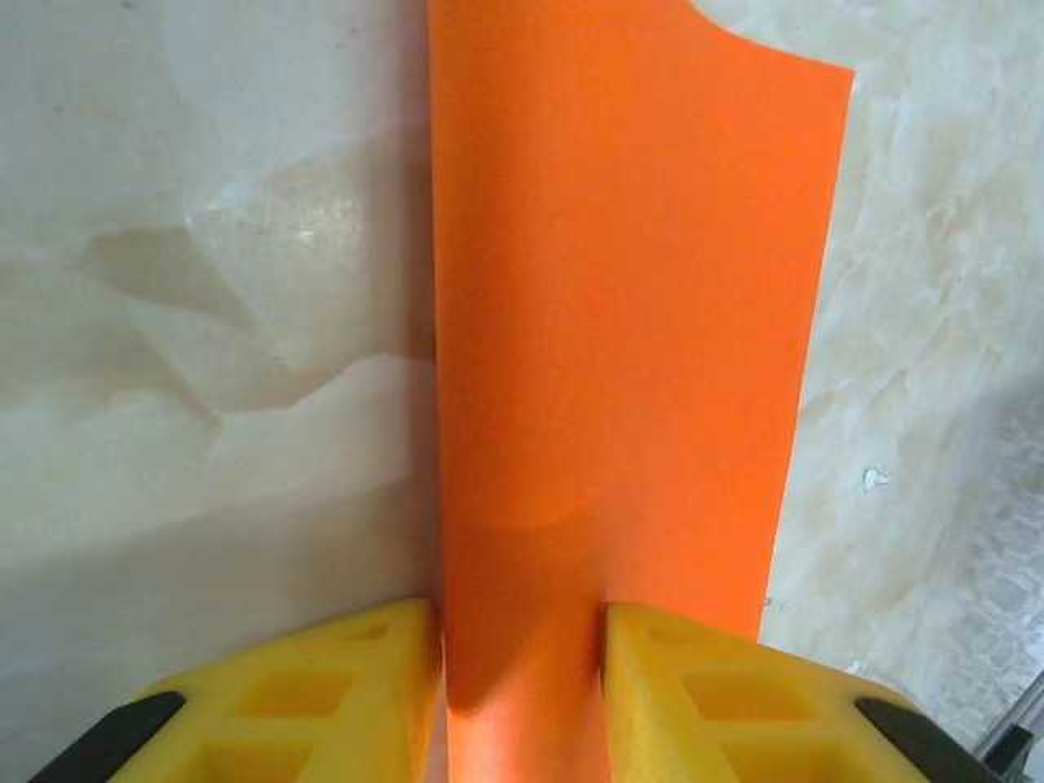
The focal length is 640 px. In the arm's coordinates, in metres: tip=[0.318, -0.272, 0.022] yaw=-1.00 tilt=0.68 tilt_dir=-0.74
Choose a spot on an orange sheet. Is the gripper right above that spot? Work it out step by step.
Orange sheet: at (637, 159)
Going straight down, the gripper lands at: (516, 631)
Gap right in the picture ≈ 0.022 m
Gap up in the picture ≈ 0.066 m
Picture right, in the arm's axes = (cos(yaw), sin(yaw)) = (cos(-1.00), sin(-1.00)) = (0.540, -0.841)
Picture up, in the arm's axes = (-sin(yaw), cos(yaw)) = (0.841, 0.540)
Move = gap right × picture right + gap up × picture up = 0.022 × (0.540, -0.841) + 0.066 × (0.841, 0.540) = (0.067, 0.017) m
Goal = tip + move = (0.318, -0.272) + (0.067, 0.017) = (0.385, -0.255) m
Length of the move = √(0.067² + 0.017²) = 0.069 m
Lined up (within 0.02 m)? 0.069 ≥ 0.02, so no
